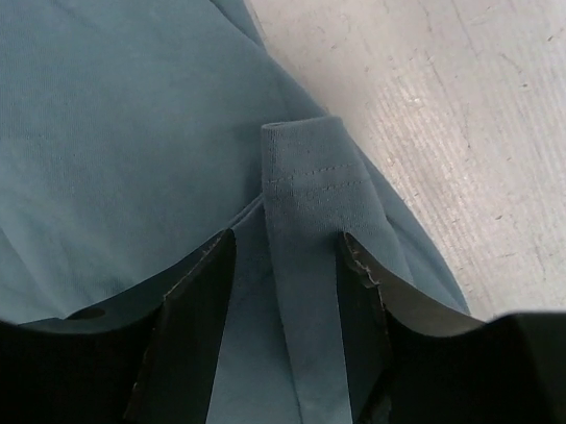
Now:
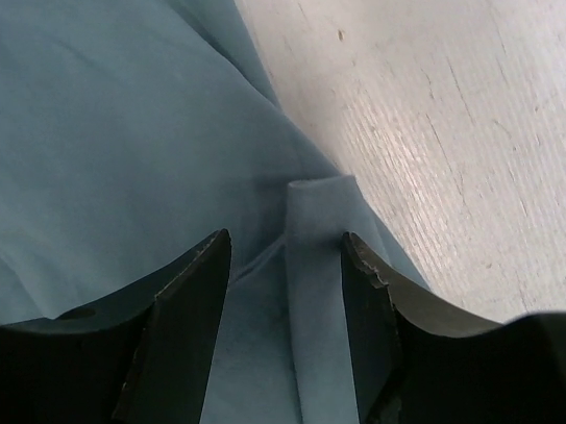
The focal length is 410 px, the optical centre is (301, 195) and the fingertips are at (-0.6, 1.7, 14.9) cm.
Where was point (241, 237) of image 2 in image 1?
[227, 189]
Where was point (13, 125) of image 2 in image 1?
out of view
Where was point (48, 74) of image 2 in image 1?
[24, 22]
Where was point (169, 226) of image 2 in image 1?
[153, 178]
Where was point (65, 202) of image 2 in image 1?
[45, 154]
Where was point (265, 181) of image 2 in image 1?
[250, 128]
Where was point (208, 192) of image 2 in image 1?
[193, 141]
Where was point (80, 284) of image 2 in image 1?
[65, 240]
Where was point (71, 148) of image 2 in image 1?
[50, 98]
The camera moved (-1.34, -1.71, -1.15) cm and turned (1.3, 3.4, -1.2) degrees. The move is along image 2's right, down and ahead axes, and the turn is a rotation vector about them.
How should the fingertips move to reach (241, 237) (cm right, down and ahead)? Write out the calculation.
Match in image 1: (227, 189)
Lens distortion: small
With the camera's turn undone = (227, 189) rotated by (-1.3, -3.4, 1.2) degrees = (202, 196)
Parallax in y = 196 - 237 = -41 px
Pixels from centre = 196 - 195 = 1 px
Depth = (focal length * move down - pixels from centre * move ahead) / parallax = (410 * (-1.71) - 1 * (-1.15)) / (-41) = (-701.1 - (-1.15)) / (-41) = -699.95 / (-41) = 17.1 cm
Right of the camera = (x - centre x) * depth / focal length = (241 - 301) * 17.1 / 410 = -2.5 cm
Down from the camera = (y - centre y) * depth / focal length = (237 - 195) * 17.1 / 410 = 1.8 cm
Offset = (right, down, depth) - fingertips = (-2.5, 1.8, 17.1) - (-0.6, 1.7, 14.9) = (-1.9, 0.1, 2.2) cm
Would closing now pinch that exact spot? maybe
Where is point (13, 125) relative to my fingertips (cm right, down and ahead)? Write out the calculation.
Match in image 1: out of view, so can't triangulate
Estimated depth ≈ 16.2 cm
Right of the camera ≈ -11.6 cm
Down from the camera ≈ -2.8 cm
Offset = (right, down, depth) - fingertips = (-11.6, -2.8, 16.2) - (-0.6, 1.7, 14.9) = (-11.0, -4.5, 1.3) cm
Would closing now pinch that exact spot? no
